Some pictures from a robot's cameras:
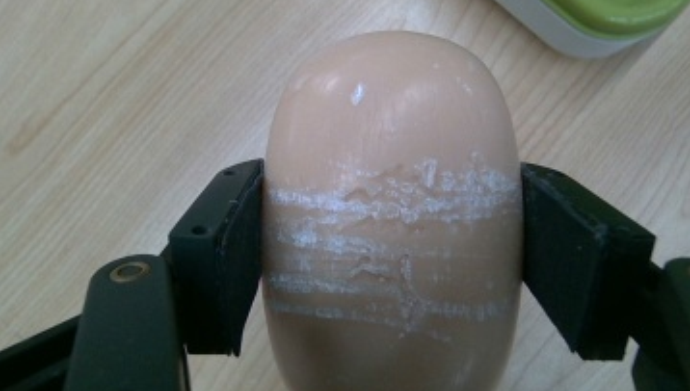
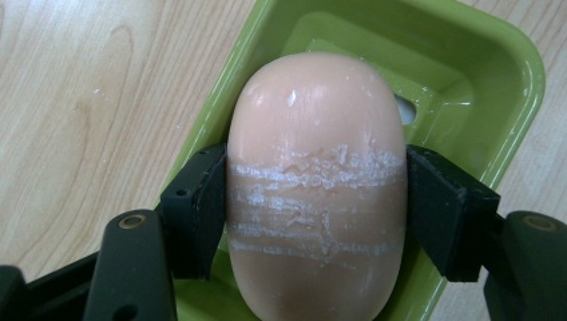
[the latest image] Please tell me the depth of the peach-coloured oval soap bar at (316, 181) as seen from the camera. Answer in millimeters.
~74mm.
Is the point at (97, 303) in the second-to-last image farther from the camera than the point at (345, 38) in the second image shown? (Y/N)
N.
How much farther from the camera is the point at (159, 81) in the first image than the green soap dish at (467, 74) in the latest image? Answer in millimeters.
66mm.
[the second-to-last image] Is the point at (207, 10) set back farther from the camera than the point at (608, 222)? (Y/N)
Y.
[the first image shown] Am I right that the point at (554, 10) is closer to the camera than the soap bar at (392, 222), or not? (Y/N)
N.
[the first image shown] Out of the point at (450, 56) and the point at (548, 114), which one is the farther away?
The point at (548, 114).
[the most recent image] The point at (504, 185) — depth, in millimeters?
~118mm.
